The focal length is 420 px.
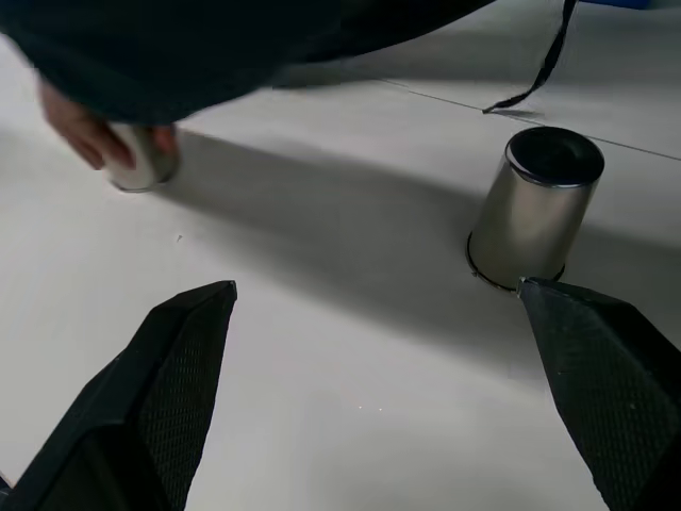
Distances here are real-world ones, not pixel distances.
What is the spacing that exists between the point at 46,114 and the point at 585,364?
0.322m

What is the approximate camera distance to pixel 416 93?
37.8cm

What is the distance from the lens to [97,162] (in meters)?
0.290

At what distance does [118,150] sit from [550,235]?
0.276 m

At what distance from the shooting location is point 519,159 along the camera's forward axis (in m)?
0.203

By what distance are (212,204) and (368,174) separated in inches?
4.68

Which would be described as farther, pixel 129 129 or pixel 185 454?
pixel 129 129

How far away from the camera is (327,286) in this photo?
0.258 meters

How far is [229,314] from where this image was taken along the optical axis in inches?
3.99

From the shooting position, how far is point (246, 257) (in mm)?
279

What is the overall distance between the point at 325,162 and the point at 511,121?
15.6cm

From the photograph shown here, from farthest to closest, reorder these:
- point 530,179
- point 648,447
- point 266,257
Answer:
point 266,257
point 530,179
point 648,447

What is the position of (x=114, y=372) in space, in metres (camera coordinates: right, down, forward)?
(-0.034, 0.018, 0.063)

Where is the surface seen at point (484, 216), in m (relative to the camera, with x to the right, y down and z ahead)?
(0.086, -0.022, 0.241)

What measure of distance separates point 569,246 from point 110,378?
0.232m

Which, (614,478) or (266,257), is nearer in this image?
(614,478)

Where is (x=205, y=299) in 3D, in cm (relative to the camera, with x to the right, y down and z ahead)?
(-2.6, 0.9, 8.4)

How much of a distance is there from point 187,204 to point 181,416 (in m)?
0.267

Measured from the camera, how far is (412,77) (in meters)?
0.394

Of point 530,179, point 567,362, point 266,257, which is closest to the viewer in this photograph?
point 567,362

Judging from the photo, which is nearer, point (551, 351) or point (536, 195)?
point (551, 351)

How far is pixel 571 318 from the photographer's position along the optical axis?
0.082m

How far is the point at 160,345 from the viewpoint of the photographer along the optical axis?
0.221 feet
